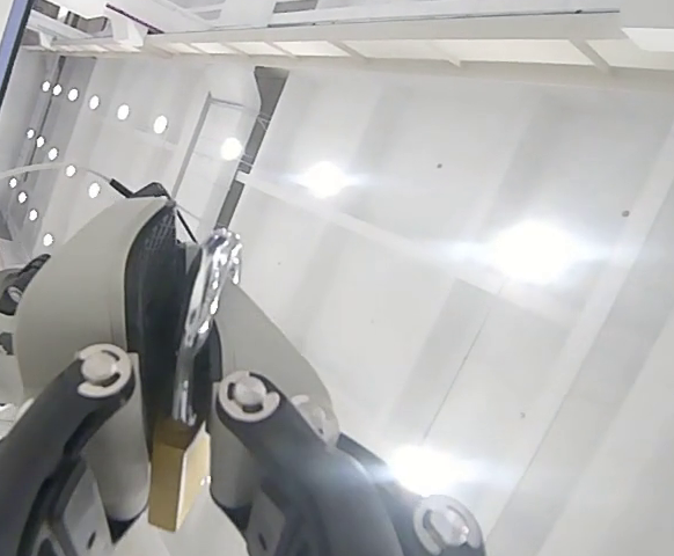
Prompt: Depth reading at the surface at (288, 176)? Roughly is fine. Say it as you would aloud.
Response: Twenty-four feet

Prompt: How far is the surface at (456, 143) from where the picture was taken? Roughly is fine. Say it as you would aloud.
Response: Nineteen feet

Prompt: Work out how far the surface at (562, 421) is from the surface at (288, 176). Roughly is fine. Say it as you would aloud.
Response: Fourteen feet

